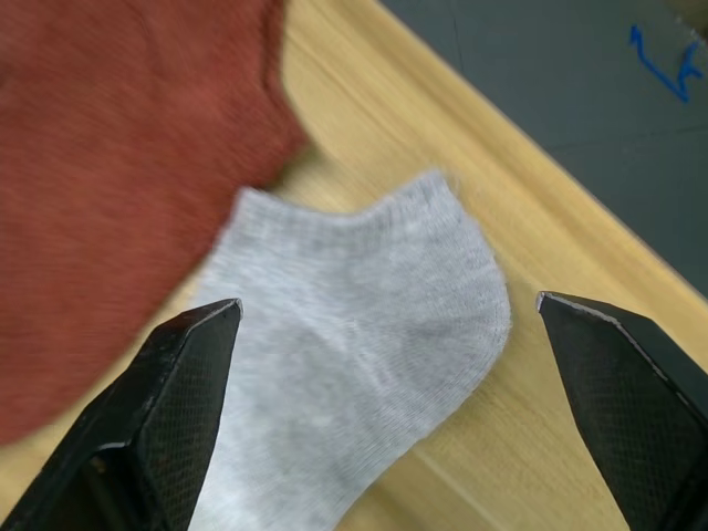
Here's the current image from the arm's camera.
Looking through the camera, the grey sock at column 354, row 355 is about 5.6 in away.
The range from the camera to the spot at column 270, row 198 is 5.6 in.
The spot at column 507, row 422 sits 5.7 in from the camera.
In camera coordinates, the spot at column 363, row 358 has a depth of 5.6 in.
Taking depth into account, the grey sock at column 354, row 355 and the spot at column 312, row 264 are 1.3 in apart.
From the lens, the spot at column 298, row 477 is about 5.4 in away.
